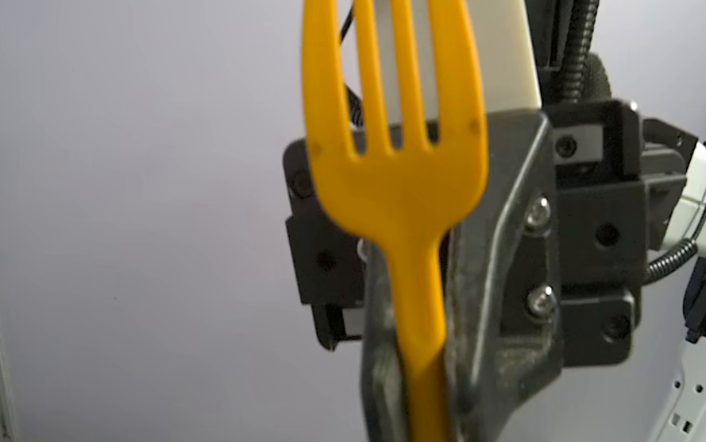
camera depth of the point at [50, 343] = 78.1 cm
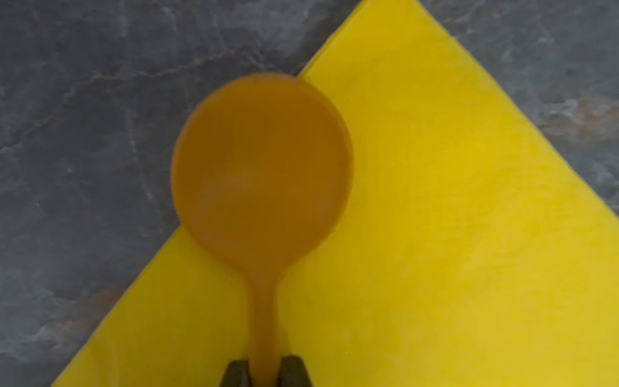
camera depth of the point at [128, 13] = 7.9 cm
